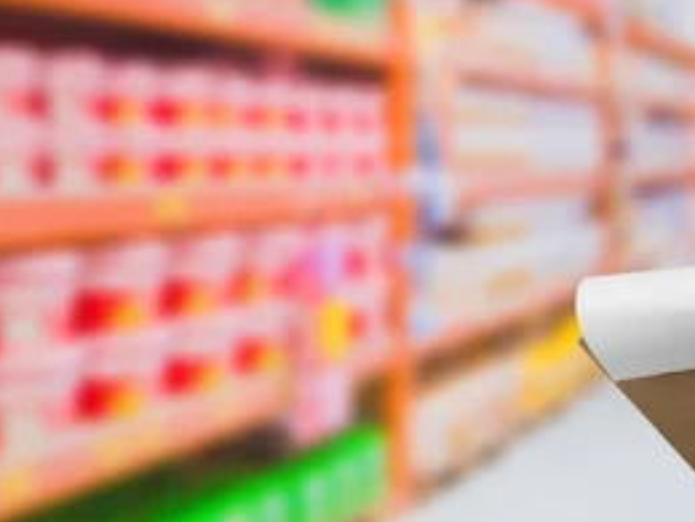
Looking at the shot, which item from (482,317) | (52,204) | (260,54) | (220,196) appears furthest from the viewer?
(482,317)

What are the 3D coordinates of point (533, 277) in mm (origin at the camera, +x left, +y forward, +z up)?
(-696, 5145, -60)

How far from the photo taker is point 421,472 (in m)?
4.10

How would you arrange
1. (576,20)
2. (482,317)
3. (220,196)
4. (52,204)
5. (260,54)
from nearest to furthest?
1. (52,204)
2. (220,196)
3. (260,54)
4. (482,317)
5. (576,20)

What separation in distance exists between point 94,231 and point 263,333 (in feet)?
2.30

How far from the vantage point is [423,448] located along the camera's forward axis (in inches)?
161

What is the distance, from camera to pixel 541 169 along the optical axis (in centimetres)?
518

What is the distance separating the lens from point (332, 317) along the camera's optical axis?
345 centimetres

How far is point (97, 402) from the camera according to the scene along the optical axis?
265cm

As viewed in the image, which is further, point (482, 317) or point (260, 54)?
point (482, 317)

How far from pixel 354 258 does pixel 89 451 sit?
1.25 meters

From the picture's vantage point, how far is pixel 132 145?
8.75ft

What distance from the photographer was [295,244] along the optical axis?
10.8 feet

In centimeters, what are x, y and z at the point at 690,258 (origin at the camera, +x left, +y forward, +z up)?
(-224, 888, 1)

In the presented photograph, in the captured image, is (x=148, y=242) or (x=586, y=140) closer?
(x=148, y=242)

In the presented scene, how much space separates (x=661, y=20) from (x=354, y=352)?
430 centimetres

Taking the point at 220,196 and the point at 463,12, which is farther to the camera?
the point at 463,12

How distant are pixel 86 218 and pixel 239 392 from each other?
68cm

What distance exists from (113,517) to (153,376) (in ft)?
1.56

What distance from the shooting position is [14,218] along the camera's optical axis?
232cm

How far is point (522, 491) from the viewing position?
167 inches

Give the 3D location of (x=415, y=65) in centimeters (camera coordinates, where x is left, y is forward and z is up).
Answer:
(-20, 394, 56)

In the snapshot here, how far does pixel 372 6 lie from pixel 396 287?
79cm
